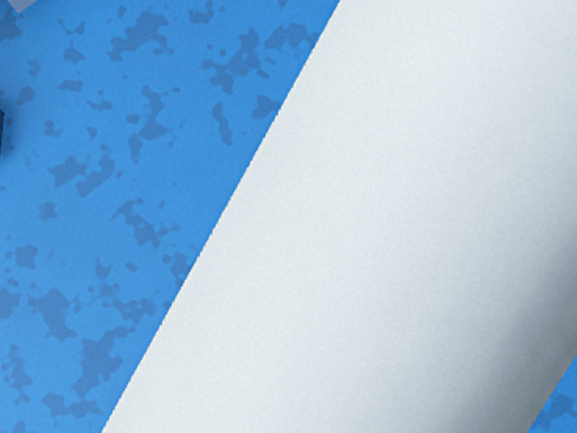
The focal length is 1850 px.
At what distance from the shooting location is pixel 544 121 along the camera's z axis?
0.961 feet

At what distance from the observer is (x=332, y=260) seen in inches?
12.14

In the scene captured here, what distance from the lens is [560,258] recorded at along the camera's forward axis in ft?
1.001

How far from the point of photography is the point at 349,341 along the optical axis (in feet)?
1.017

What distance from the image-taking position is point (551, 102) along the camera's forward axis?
29.2 cm

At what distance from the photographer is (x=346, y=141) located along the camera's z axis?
0.307 metres
